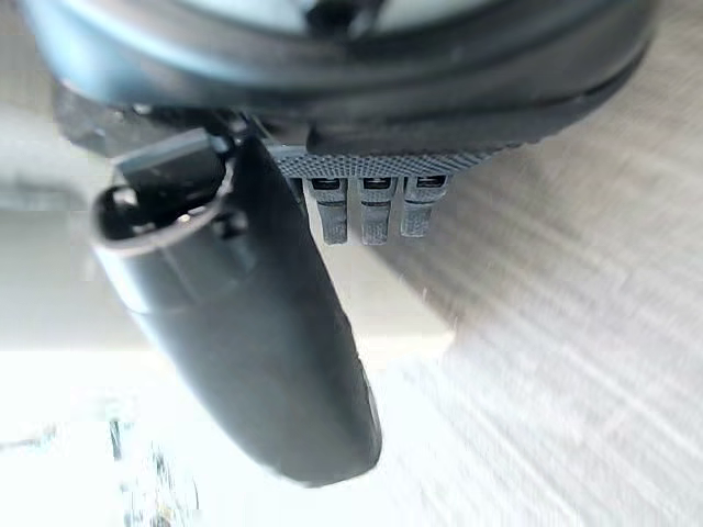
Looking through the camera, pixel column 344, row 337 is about 7.6 cm away.
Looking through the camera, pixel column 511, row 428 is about 64.1 cm away.
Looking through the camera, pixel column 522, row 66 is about 5.1 cm away.
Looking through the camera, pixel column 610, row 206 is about 56.6 cm away.
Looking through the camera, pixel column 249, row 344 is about 6.1 cm away.
